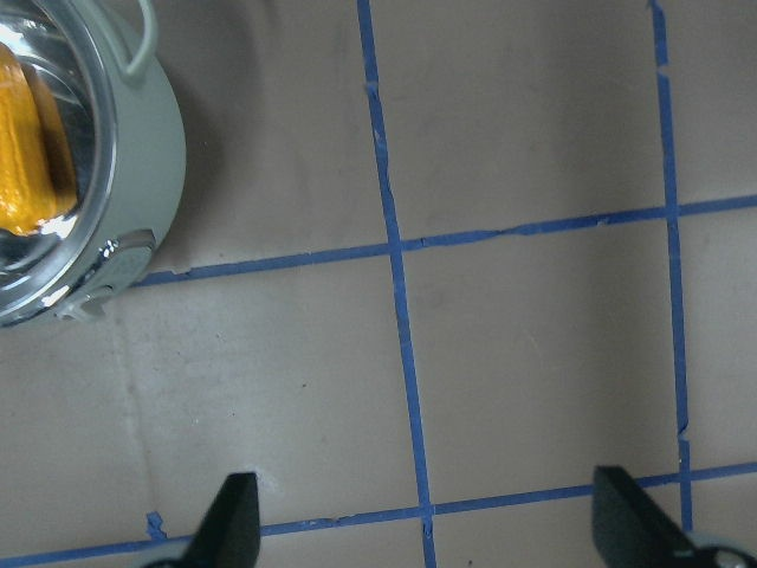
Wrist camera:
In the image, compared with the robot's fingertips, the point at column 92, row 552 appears lower.
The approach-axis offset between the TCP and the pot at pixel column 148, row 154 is 215 millimeters.
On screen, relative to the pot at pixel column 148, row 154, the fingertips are lower.
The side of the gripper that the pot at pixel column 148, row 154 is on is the left.
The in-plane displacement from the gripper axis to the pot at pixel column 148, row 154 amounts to 167 millimeters to the left and 125 millimeters up.
